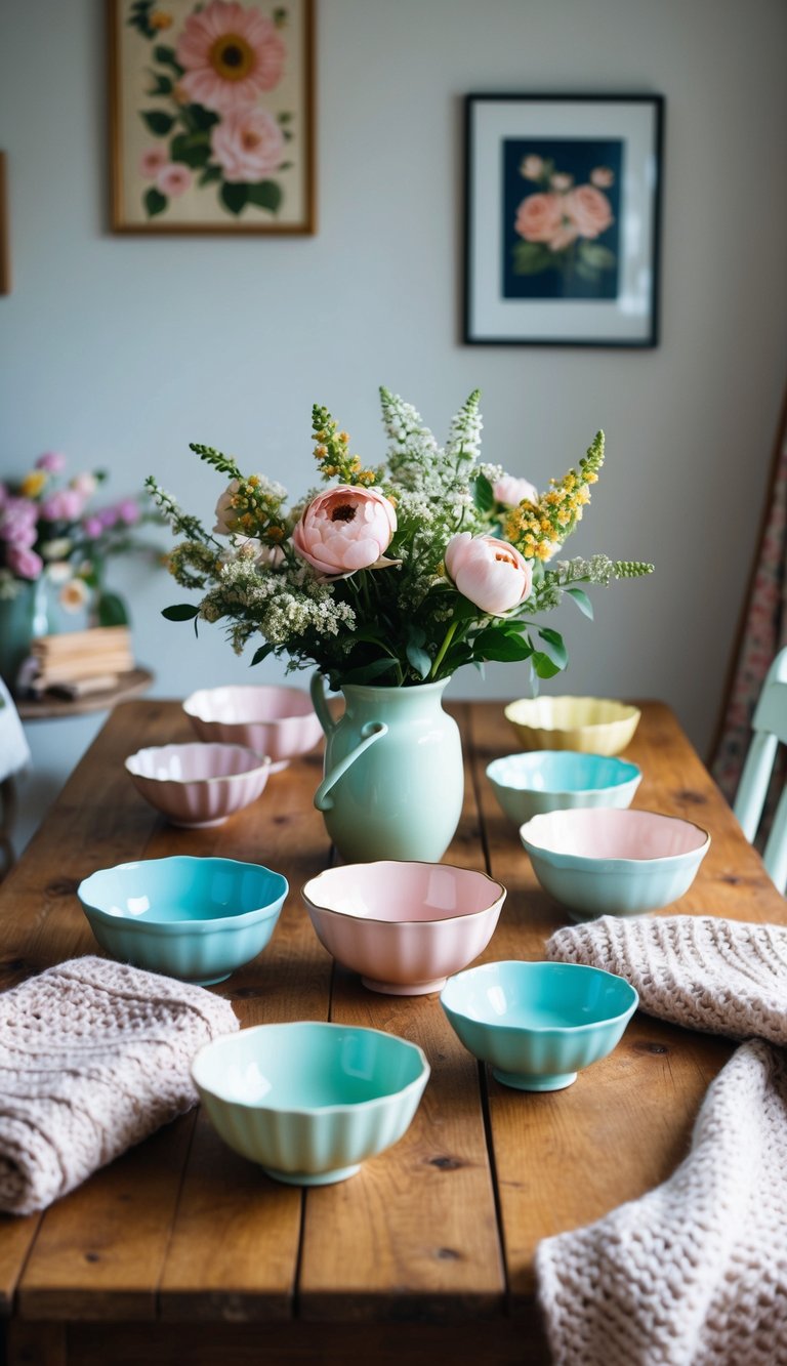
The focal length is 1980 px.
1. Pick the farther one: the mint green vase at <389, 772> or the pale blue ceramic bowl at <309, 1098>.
the mint green vase
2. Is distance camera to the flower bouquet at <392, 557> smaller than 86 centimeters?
no
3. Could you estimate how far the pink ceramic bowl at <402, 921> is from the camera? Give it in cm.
approximately 152.0 centimeters
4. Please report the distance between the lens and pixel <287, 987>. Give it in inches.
approximately 60.6 inches
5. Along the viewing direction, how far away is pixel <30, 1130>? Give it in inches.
approximately 49.2 inches
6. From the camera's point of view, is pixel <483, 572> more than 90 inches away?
no
